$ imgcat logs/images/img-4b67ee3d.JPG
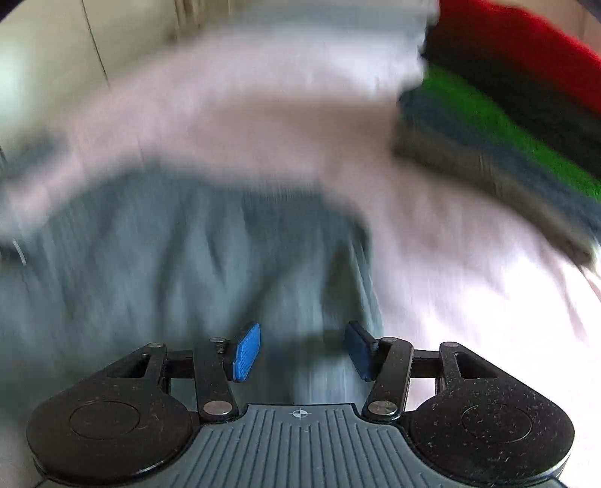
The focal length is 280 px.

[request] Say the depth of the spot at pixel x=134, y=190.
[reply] 9.4 in from the camera.
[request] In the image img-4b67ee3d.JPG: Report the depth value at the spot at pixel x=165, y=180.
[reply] 9.8 in, roughly.
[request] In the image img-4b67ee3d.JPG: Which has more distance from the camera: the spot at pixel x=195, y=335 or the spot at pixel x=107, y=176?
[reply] It would be the spot at pixel x=107, y=176.
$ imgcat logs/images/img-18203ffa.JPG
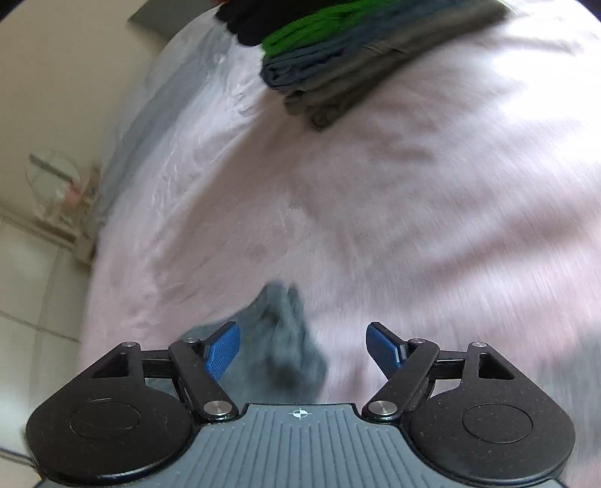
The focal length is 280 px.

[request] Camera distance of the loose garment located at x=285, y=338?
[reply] I'd estimate 8.1 in.
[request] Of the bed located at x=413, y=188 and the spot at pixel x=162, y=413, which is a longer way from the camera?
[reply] The bed located at x=413, y=188 lies farther out.
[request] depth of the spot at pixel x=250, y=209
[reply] It's about 12.9 in away.
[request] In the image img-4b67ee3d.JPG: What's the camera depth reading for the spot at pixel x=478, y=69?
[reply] The depth is 7.2 in.
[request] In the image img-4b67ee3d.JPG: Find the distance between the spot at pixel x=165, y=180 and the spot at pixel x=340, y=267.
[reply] approx 7.4 in
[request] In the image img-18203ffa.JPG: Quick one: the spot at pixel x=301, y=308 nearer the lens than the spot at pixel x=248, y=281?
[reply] yes
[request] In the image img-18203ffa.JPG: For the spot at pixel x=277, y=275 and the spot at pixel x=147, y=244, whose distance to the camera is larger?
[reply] The spot at pixel x=147, y=244 sits farther back.
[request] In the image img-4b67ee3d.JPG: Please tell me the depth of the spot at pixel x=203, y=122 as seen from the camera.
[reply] Estimated at 13.8 in.
